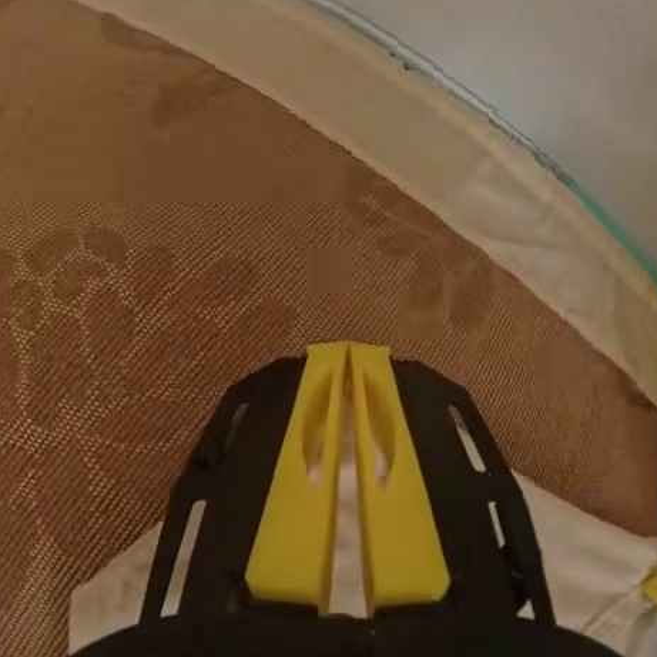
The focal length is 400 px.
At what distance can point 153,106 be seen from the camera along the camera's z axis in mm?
241

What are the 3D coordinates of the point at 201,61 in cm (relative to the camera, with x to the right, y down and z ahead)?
(-10.3, -21.0, 27.1)

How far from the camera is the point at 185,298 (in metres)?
0.20

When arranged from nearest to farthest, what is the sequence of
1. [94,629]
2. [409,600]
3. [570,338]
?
[409,600] → [94,629] → [570,338]

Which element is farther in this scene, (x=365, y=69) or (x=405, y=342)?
(x=365, y=69)

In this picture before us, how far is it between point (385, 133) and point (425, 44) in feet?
0.56

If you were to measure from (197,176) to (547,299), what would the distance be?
0.28 metres

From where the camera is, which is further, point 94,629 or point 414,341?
point 414,341

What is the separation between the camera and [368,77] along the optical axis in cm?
32.7

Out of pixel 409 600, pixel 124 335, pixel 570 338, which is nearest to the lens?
pixel 409 600

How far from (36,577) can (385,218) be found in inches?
11.35

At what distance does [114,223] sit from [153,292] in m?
0.05

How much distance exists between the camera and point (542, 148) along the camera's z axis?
0.39m

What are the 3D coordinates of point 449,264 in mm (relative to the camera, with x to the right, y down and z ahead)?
(85, -46, 275)

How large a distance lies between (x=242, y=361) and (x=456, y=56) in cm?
38.4

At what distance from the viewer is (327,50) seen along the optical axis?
324mm

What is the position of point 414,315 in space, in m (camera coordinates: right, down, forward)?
(0.054, -0.008, 0.248)

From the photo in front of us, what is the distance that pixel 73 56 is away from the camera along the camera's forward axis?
236 mm

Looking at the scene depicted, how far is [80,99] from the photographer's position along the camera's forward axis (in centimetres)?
22.6

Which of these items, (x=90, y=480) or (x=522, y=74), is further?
(x=522, y=74)

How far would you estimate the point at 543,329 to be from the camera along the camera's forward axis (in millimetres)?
288

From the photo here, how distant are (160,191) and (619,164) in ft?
1.47

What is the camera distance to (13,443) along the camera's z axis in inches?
5.94
